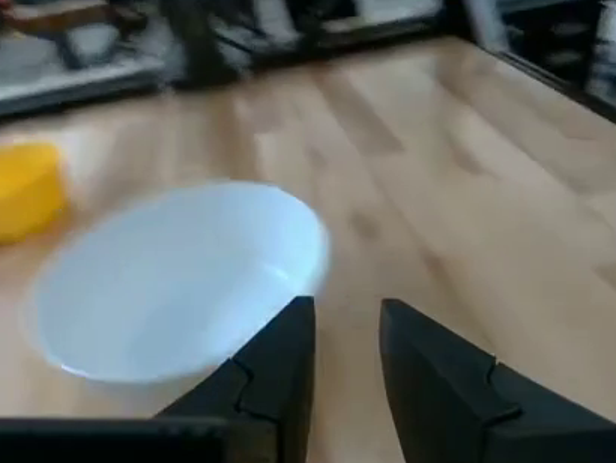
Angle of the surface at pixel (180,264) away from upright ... 24 degrees
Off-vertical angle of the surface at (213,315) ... 86 degrees
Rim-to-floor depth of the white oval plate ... 5.7 centimetres
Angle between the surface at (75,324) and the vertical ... 19 degrees
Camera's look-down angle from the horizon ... 35 degrees
